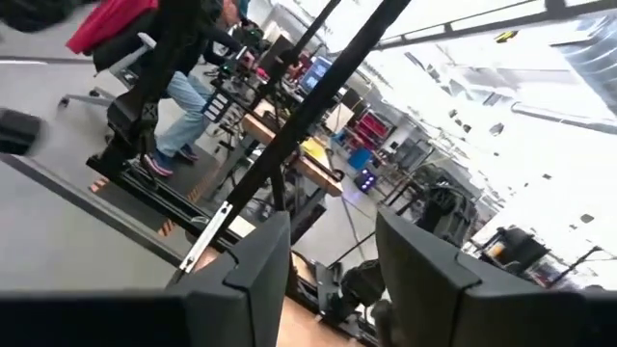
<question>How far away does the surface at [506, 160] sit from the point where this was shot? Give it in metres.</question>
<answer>I'd estimate 4.706 m.</answer>
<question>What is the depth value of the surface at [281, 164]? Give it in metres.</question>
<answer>The depth is 0.616 m.</answer>
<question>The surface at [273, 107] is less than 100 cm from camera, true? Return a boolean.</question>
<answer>false</answer>
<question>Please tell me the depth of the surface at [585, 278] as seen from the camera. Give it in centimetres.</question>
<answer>The depth is 340.9 cm.</answer>
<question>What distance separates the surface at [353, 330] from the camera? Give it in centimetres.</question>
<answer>The depth is 74.3 cm.</answer>
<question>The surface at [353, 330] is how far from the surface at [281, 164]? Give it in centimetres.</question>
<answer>Close to 44.3 cm.</answer>
